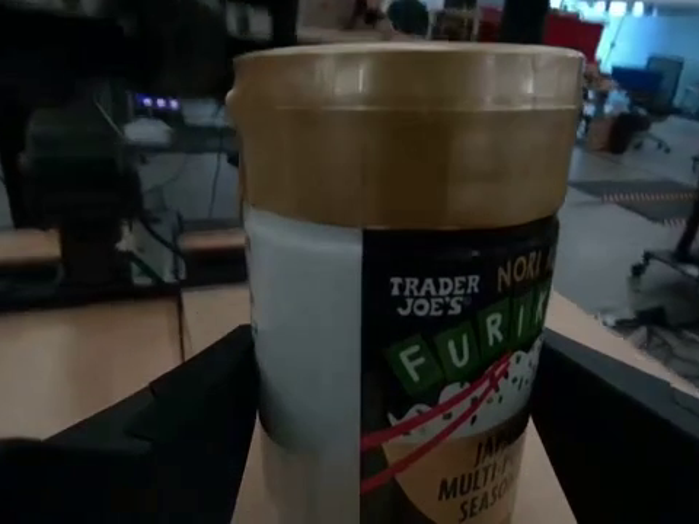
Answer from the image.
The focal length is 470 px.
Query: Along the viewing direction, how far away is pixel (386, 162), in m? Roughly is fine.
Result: 0.07 m
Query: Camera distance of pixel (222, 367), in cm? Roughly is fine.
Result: 8 cm
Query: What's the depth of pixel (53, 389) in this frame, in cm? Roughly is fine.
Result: 36 cm
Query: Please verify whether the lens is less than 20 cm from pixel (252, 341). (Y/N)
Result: Y
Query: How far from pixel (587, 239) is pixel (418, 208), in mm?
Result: 3140 mm
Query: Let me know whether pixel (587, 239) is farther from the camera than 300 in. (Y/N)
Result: N
